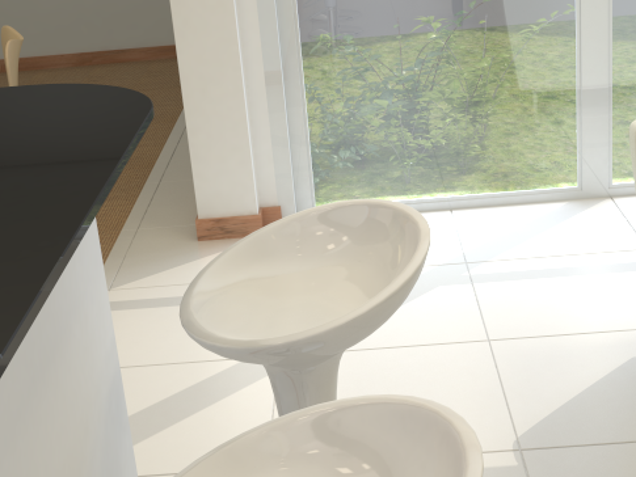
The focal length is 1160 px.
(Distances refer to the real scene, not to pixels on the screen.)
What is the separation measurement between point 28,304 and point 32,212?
33 centimetres

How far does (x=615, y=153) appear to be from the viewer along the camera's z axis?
5008 millimetres

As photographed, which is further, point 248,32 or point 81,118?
point 248,32

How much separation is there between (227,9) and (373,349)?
161 cm

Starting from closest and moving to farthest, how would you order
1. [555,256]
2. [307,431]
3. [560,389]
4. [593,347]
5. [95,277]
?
[307,431] < [95,277] < [560,389] < [593,347] < [555,256]

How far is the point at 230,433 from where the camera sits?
3412 mm

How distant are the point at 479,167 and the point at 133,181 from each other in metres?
1.88

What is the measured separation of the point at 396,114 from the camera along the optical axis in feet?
16.3

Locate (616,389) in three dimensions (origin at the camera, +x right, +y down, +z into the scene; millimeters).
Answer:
(890, 451, 3449)

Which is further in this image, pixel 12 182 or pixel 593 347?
pixel 593 347

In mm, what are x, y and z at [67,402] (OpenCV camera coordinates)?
(-382, 251, 1774)

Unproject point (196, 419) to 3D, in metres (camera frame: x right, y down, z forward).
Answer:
(-0.37, 0.55, 3.50)

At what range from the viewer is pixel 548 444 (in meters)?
3.19

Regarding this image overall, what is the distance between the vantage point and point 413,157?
16.5 ft

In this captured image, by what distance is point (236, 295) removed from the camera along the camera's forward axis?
207 cm

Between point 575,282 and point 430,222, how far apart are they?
2.94ft

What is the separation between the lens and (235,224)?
496 cm

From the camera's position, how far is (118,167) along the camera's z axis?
177cm

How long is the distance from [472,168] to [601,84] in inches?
25.4

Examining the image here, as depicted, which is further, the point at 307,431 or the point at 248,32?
the point at 248,32

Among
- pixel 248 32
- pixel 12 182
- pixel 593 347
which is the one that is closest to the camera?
pixel 12 182

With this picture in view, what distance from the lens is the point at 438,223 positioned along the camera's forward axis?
195 inches

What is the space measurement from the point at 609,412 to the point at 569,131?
1.92m
